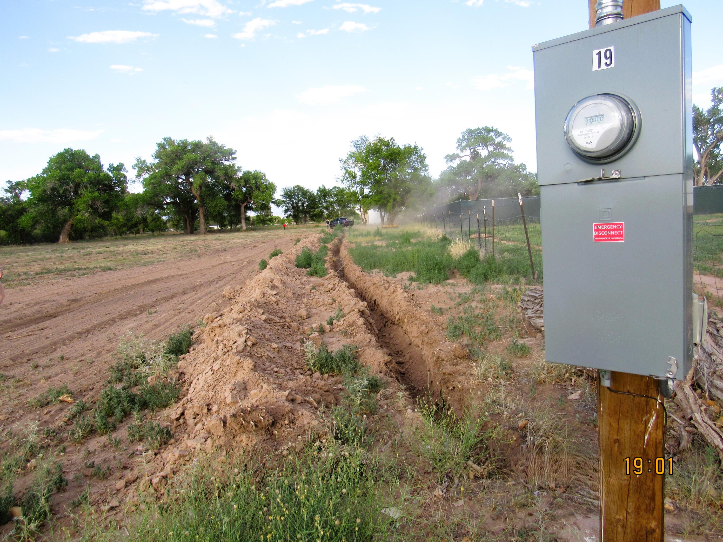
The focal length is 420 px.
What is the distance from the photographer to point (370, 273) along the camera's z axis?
11.6 metres

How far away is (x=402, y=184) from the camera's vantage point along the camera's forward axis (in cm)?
4256

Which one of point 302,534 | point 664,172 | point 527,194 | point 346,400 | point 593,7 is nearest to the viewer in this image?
point 664,172

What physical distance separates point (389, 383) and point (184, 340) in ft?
9.84

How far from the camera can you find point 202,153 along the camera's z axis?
1855 inches

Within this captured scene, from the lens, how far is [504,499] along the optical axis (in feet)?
8.79

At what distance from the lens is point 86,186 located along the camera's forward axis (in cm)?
3903

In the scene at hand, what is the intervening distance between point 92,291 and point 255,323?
7.53 m

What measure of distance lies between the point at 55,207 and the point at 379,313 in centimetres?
4080

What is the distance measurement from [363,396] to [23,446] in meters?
2.95

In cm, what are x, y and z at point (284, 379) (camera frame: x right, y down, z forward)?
(-82, 115, 449)

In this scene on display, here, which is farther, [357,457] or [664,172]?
[357,457]

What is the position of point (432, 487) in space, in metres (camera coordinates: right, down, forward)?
(0.47, 1.44, 2.80)

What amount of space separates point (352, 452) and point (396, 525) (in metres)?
0.73

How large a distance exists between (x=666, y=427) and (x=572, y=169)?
244 cm

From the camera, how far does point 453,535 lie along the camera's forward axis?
235 centimetres

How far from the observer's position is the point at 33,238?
1503 inches

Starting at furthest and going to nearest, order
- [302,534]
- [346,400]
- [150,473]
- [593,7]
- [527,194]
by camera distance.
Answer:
1. [527,194]
2. [346,400]
3. [150,473]
4. [302,534]
5. [593,7]

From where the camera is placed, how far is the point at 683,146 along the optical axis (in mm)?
1459

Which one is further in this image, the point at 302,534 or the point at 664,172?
the point at 302,534

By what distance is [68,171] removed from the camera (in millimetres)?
38594

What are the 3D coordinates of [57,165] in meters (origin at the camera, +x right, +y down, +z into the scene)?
(-28.03, -9.78, 38.97)

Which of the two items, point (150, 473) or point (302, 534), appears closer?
point (302, 534)
